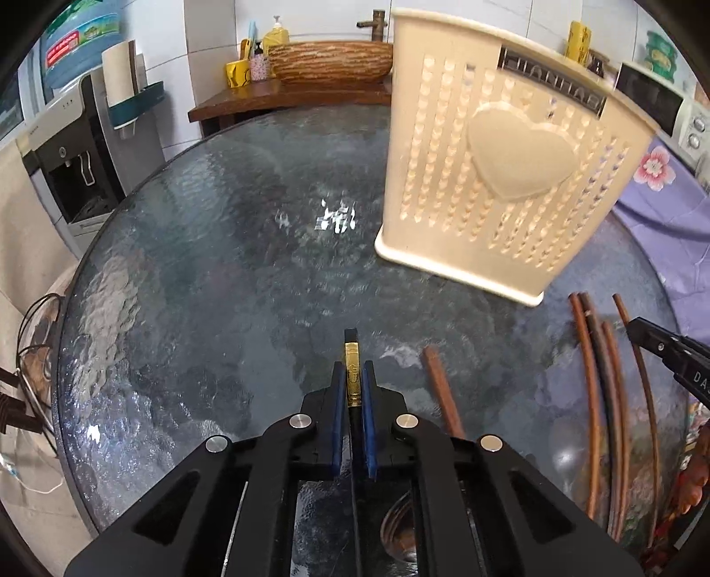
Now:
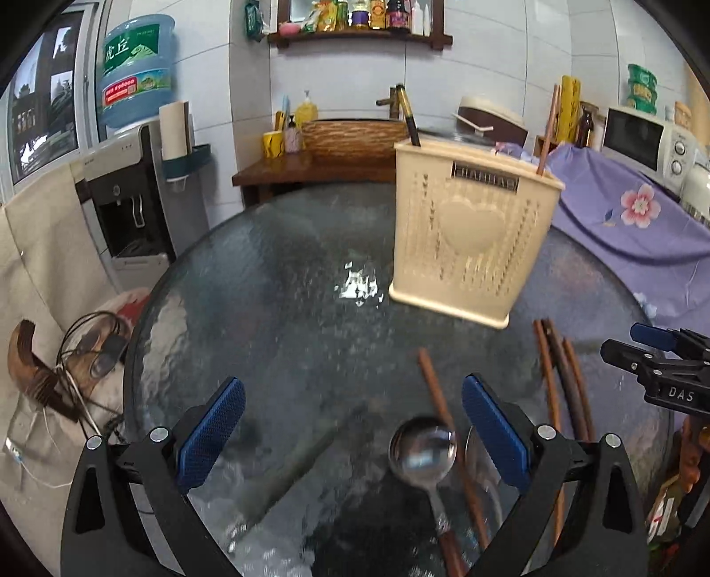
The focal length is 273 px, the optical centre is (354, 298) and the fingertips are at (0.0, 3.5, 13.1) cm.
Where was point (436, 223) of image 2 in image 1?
[464, 142]
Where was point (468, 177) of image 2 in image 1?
[526, 74]
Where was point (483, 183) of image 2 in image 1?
[551, 90]
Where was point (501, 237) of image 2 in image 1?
[566, 180]
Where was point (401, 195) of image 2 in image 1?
[403, 92]
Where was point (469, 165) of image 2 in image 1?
[530, 55]
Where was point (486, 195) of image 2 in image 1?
[552, 109]
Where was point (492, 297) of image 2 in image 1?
[533, 265]
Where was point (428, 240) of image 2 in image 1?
[445, 169]
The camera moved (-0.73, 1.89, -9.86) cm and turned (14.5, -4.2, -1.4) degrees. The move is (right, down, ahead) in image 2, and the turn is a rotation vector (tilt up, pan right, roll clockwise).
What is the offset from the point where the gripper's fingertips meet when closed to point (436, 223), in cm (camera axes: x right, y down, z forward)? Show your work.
Same point in image 1: (464, 142)
Lens distortion: too large to triangulate
Depth ≈ 21.6 cm
Right of the camera ≈ 6.9 cm
Down from the camera ≈ -6.3 cm
From the fingertips = (right, down, depth) - fingertips = (6.9, -6.3, 21.6) - (0.0, 3.5, 13.1) = (6.9, -9.8, 8.5) cm
Is that point where the fingertips would close? no
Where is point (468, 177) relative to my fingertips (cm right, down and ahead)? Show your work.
Same point in image 1: (526, 74)
Lens distortion: too large to triangulate
Depth ≈ 18.0 cm
Right of the camera ≈ 8.7 cm
Down from the camera ≈ -9.2 cm
From the fingertips = (right, down, depth) - fingertips = (8.7, -9.2, 18.0) - (0.0, 3.5, 13.1) = (8.7, -12.7, 4.9) cm
Is that point where the fingertips would close? no
